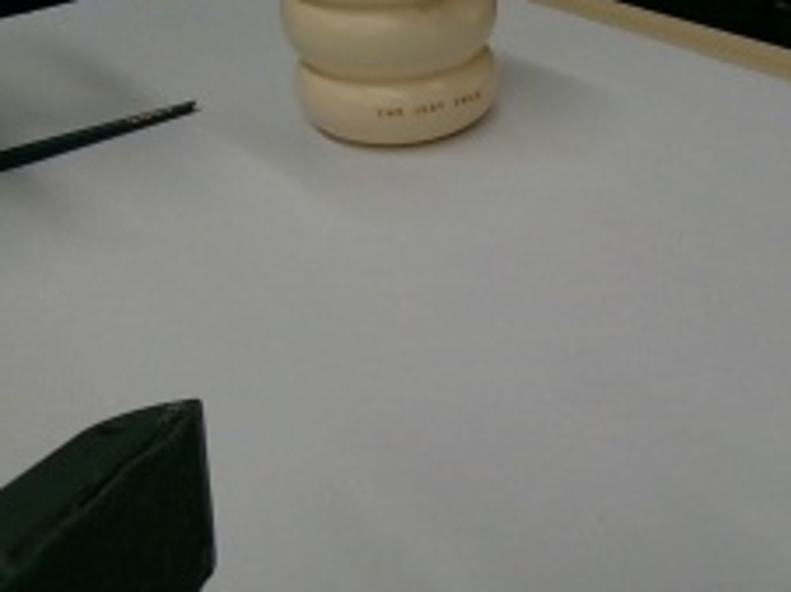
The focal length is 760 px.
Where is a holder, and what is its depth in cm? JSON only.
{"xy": [397, 40], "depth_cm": 33.6}
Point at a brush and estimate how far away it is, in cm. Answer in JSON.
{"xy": [26, 155], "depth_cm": 37.1}
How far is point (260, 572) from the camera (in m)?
0.199
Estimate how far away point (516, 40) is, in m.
0.474
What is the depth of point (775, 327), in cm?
26.7
